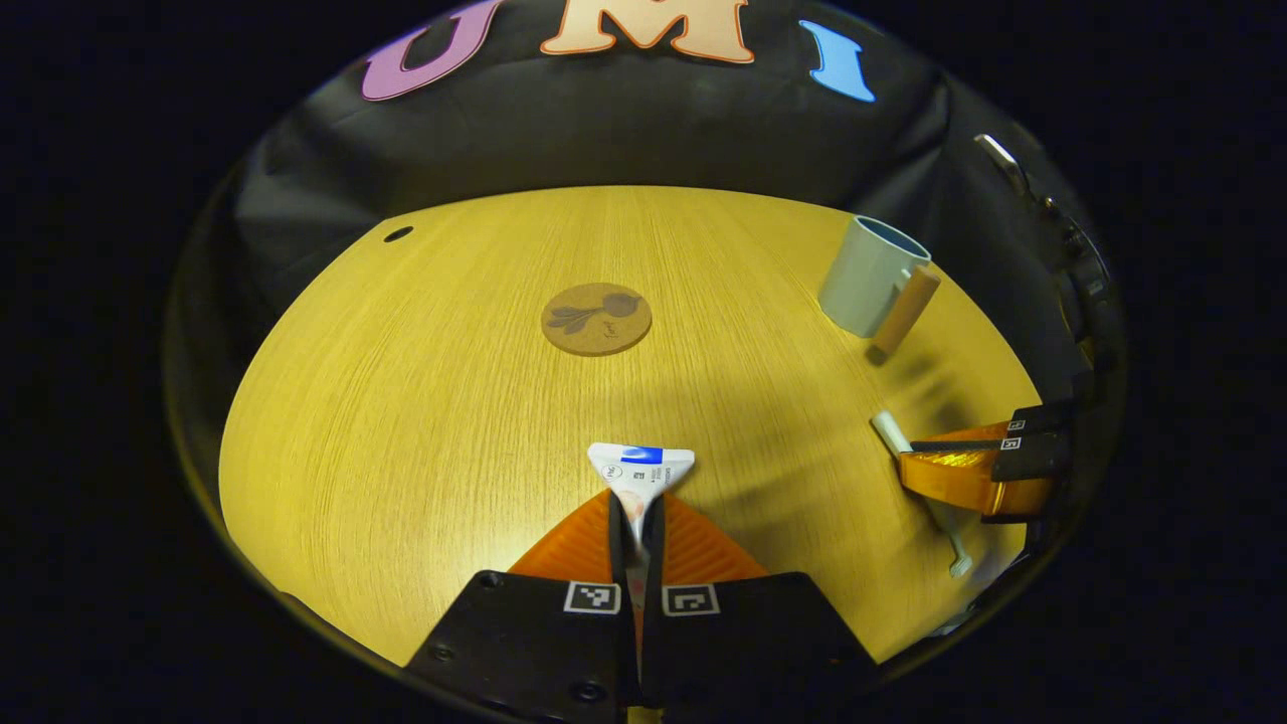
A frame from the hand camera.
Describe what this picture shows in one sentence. A fisheye view of a wooden tabletop shows a gripper with orange fingers holding a white tube, a second gripper at the right holding a toothbrush, a round brown coaster, and a pale mug with a brown handle.
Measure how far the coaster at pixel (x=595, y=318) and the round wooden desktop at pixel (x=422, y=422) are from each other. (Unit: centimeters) Approximately 15.5 cm
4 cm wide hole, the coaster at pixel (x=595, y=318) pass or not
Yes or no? No
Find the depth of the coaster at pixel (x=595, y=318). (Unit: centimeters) Approximately 24.3 cm
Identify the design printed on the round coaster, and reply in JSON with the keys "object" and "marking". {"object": "round coaster", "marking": "a dark picture of a leafy root vegetable with small writing beside it"}
